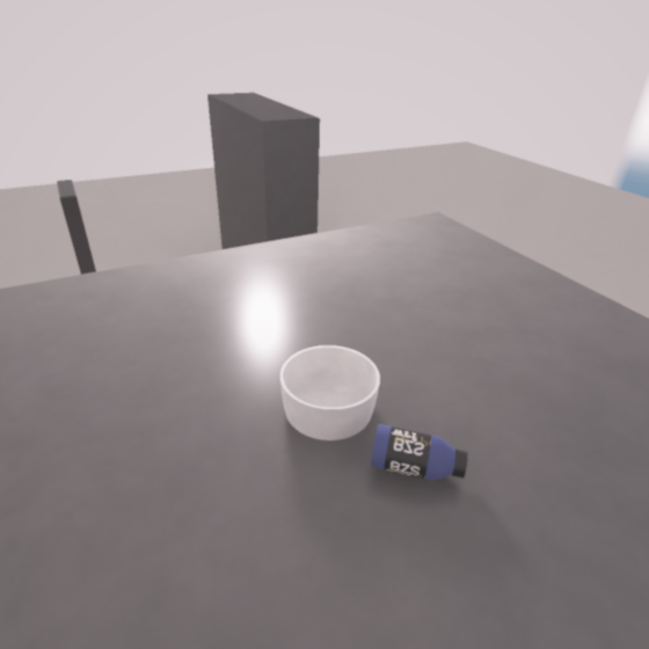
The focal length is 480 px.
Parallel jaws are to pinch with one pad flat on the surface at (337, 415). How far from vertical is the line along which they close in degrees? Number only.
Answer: 88
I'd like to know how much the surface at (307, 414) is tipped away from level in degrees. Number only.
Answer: 87
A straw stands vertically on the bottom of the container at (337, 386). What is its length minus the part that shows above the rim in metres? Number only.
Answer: 0.05
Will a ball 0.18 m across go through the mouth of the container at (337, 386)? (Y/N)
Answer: N
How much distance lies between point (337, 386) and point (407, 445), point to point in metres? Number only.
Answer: 0.17
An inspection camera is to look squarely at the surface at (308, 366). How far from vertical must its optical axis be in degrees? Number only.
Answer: 85
